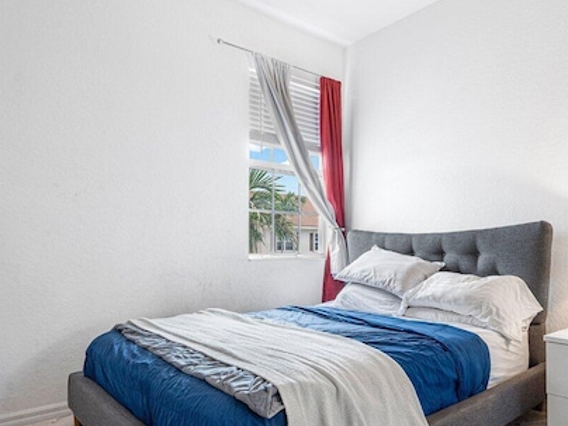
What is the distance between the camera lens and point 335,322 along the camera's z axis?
8.20ft

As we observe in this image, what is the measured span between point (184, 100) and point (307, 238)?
1600 millimetres

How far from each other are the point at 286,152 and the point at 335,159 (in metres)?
0.52

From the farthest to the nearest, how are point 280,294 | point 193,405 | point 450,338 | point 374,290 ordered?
1. point 280,294
2. point 374,290
3. point 450,338
4. point 193,405

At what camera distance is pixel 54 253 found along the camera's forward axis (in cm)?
291

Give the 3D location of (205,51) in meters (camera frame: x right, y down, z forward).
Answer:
(-0.57, -1.23, 3.54)

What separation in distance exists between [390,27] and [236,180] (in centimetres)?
190

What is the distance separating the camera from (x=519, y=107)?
9.51ft

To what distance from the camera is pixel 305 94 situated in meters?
4.10

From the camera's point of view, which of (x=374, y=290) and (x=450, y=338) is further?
(x=374, y=290)

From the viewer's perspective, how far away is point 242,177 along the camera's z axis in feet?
12.0

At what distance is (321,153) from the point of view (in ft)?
13.6

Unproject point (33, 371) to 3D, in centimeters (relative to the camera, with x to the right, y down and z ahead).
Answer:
(-147, 95, 282)

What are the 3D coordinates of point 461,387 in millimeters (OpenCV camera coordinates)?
(807, 789, 1931)

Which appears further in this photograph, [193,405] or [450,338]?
[450,338]

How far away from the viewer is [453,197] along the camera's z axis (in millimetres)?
3293

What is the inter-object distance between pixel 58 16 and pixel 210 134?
117 cm

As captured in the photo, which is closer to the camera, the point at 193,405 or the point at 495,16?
the point at 193,405

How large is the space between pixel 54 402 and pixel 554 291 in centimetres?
316

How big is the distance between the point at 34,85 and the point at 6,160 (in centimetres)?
49

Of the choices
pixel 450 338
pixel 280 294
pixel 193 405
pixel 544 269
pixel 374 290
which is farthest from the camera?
pixel 280 294

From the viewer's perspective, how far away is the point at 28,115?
2.87m

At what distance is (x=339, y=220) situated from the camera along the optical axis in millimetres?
4107
